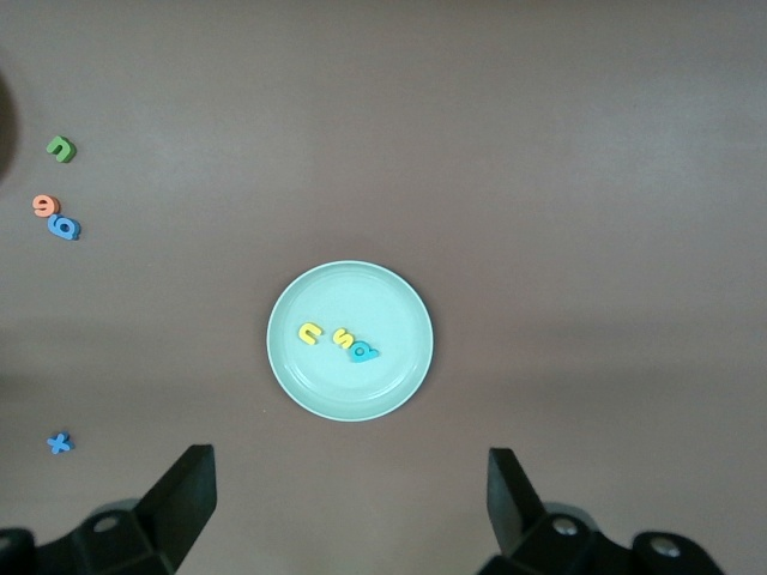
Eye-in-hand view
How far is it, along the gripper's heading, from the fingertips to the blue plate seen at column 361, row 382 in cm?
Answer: 41.0
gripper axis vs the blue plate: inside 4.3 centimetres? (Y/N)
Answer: N
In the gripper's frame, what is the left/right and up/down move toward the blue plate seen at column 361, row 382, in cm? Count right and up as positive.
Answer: (-1.7, -10.5)
